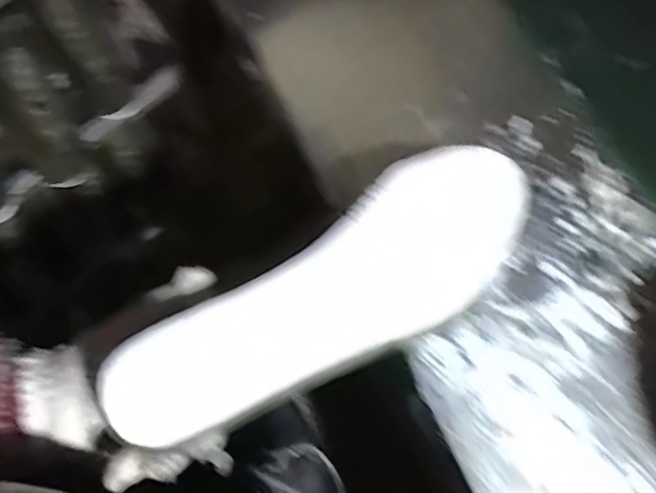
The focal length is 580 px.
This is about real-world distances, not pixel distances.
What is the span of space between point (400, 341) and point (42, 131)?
1.524ft

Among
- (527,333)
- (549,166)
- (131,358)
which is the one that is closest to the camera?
(131,358)

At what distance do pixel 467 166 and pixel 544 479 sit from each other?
0.188 meters

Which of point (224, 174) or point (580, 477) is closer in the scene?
point (580, 477)

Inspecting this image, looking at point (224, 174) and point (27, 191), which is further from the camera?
point (224, 174)

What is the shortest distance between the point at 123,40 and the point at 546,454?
2.223 ft

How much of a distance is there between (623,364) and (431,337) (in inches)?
4.76

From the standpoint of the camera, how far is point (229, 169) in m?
1.006

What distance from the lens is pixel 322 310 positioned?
0.309m

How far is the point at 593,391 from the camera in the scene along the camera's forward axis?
35.3cm

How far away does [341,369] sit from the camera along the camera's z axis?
308mm

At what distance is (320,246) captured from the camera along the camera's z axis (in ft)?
1.032

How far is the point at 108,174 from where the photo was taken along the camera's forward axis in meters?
0.798

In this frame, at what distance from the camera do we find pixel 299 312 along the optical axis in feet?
1.004

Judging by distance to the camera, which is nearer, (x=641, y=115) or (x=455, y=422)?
(x=455, y=422)

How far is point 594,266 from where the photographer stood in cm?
39.2

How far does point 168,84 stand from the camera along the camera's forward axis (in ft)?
2.306

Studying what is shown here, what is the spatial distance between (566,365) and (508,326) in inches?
1.64

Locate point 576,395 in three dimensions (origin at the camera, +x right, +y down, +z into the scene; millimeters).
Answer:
(152, 91, 352)

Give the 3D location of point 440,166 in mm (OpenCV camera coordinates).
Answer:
(68, -48, 346)

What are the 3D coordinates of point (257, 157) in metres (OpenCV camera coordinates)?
(-0.124, -0.155, 1.005)

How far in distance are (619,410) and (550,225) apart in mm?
130

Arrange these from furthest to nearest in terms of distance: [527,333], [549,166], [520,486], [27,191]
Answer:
[27,191] → [549,166] → [527,333] → [520,486]
